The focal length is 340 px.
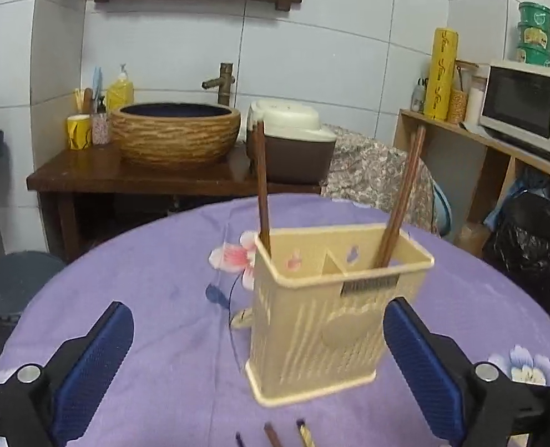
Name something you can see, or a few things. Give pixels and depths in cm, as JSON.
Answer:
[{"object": "cream plastic utensil holder", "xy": [330, 320], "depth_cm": 25.0}, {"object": "washbasin cabinet", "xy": [175, 170], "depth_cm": 85.5}, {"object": "purple flowered cloth", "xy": [158, 336], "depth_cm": 34.5}, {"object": "microwave", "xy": [535, 103], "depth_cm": 74.0}]

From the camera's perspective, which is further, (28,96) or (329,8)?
(329,8)

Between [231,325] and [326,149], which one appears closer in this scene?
[231,325]

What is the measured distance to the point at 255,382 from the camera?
30.9cm

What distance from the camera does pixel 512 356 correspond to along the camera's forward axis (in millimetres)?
358

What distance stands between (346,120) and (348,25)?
0.387 metres

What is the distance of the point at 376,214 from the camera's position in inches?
27.52

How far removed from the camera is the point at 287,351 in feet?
0.845

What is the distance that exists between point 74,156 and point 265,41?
0.772 m

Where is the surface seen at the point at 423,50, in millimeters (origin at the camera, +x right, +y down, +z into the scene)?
(646, -731, 1226)

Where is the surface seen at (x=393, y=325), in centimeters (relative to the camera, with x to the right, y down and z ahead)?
(3.9, 3.4, 10.4)

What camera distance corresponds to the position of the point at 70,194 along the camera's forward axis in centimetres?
77.5

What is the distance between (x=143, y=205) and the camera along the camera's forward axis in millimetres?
1179

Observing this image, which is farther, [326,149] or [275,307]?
[326,149]

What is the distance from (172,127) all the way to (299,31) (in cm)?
67.8

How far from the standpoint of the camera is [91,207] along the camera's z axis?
3.084ft

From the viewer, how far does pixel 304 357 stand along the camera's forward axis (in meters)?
0.270

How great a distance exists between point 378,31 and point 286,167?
0.802m
